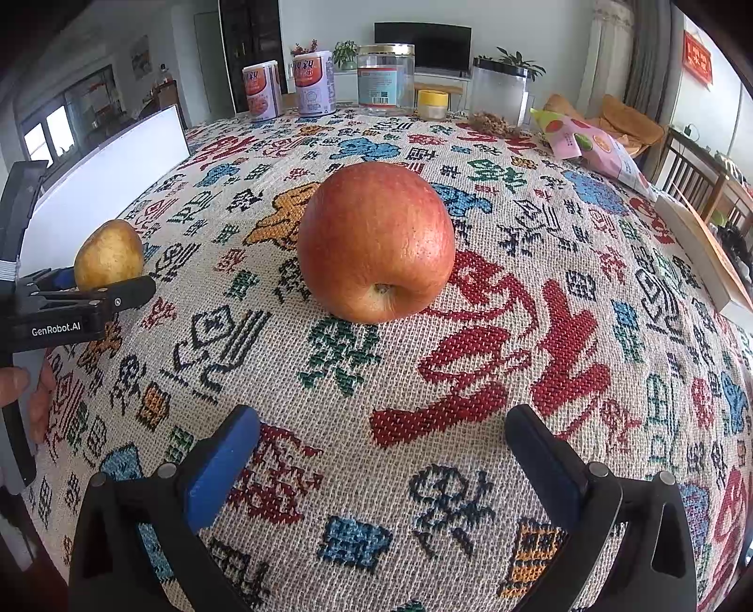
[request] Let me know whether the red apple at (377, 240) exceeds 3.4 inches in width. Yes or no?
[reply] No.
[request] Of the pink snack bag at (593, 146) and the red apple at (377, 240), which lies nearer to the camera?
[reply] red apple
